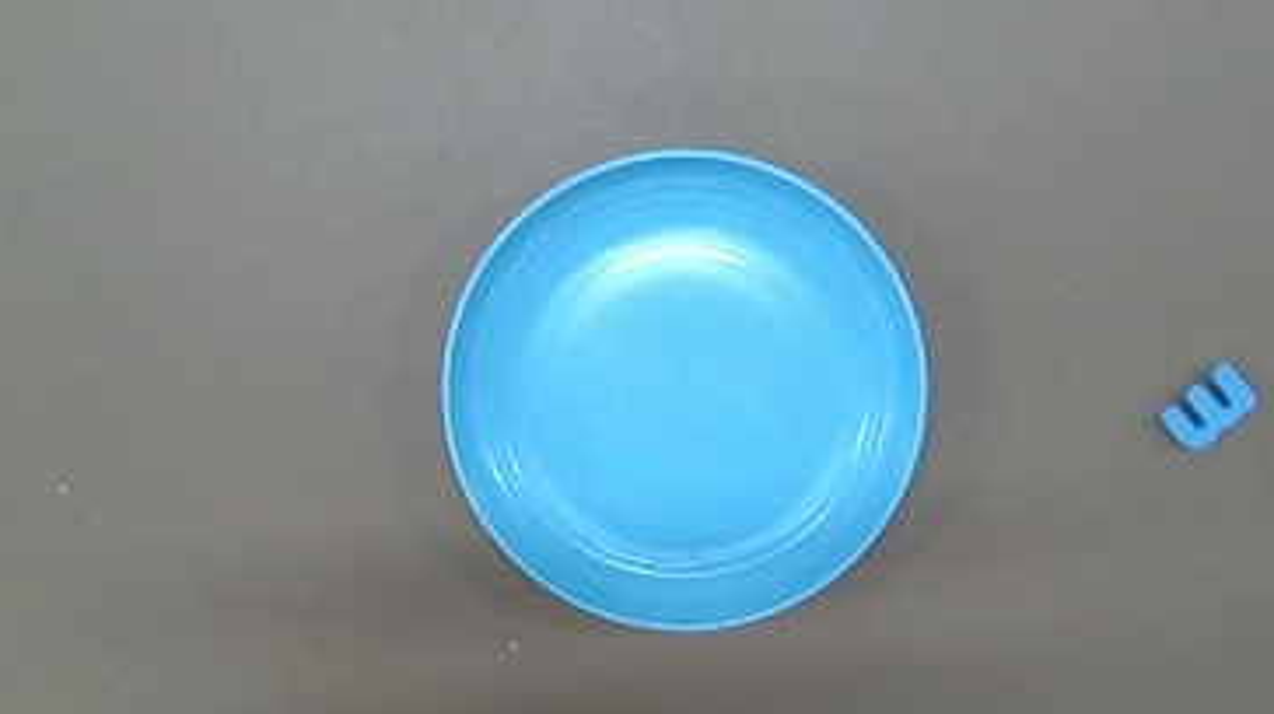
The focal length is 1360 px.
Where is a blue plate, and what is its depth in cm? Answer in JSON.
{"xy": [687, 348], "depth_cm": 56.8}
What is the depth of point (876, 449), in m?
0.56
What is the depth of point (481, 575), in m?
0.59
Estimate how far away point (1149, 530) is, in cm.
58.4
